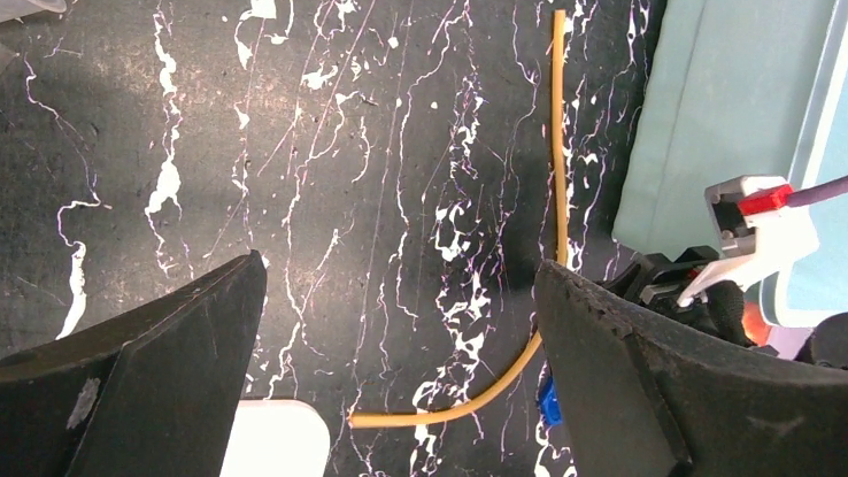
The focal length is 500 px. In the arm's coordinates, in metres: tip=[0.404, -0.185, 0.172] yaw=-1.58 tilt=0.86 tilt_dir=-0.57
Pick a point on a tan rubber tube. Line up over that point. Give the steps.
Tan rubber tube: at (363, 420)
Where the gripper would land: (255, 194)
Gap right in the image ≈ 0.065 m
Gap up in the image ≈ -0.162 m
Image right, in the arm's axes = (cos(yaw), sin(yaw)) = (cos(-1.58), sin(-1.58)) = (-0.009, -1.000)
Image up, in the arm's axes = (-sin(yaw), cos(yaw)) = (1.000, -0.009)
Move = gap right × image right + gap up × image up = 0.065 × (-0.009, -1.000) + (-0.162) × (1.000, -0.009) = (-0.163, -0.064) m
Target = tip + move = (0.404, -0.185) + (-0.163, -0.064) = (0.241, -0.249) m
Length of the move = √((-0.163)² + (-0.064)²) = 0.175 m
Lined up already (within 0.02 m)? 0.175 ≥ 0.02, so no
